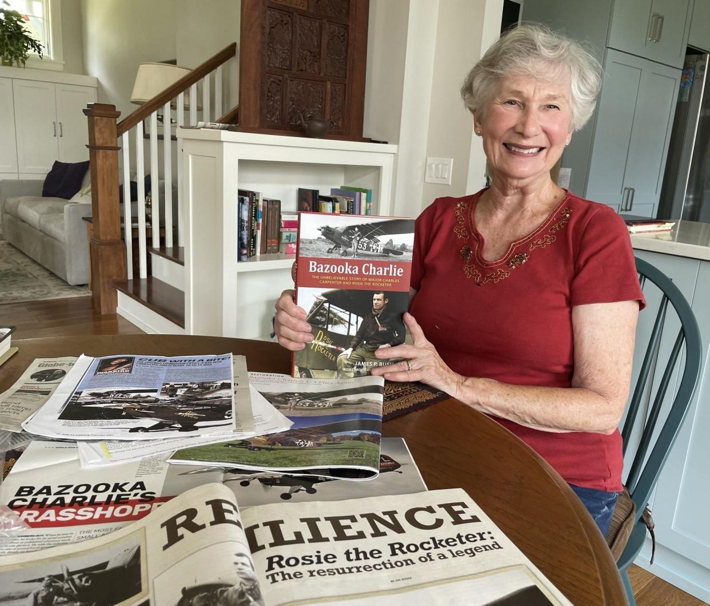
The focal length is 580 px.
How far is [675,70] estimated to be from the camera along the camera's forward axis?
4586 mm

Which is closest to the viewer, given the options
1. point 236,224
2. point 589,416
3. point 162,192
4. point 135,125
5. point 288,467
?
point 288,467

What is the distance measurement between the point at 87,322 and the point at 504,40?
10.3 ft

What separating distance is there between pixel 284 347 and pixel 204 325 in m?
1.70

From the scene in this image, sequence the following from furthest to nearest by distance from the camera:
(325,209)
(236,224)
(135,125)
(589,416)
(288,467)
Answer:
(135,125), (325,209), (236,224), (589,416), (288,467)

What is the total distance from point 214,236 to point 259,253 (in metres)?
0.27

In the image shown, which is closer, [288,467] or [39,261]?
[288,467]

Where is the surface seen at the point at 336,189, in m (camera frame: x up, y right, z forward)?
(0.58, -0.10, 2.96)

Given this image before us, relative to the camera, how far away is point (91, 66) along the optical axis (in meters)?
7.50

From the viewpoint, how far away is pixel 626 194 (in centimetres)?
455

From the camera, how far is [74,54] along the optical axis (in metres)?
7.68

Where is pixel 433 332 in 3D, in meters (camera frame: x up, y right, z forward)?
(-0.06, 0.17, 1.26)

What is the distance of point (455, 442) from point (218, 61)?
3.51 m

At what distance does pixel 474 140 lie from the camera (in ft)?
8.50

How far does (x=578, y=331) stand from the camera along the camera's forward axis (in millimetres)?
1077

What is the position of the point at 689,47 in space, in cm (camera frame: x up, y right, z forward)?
(210, 275, 476)

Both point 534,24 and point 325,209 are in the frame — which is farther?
point 325,209

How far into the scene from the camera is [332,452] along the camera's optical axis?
2.33 ft

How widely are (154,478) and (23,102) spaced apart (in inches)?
304

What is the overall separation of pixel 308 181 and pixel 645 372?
2.11 meters

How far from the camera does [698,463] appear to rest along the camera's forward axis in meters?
1.64

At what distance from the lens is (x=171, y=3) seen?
18.8ft

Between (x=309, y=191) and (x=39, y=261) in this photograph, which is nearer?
(x=309, y=191)
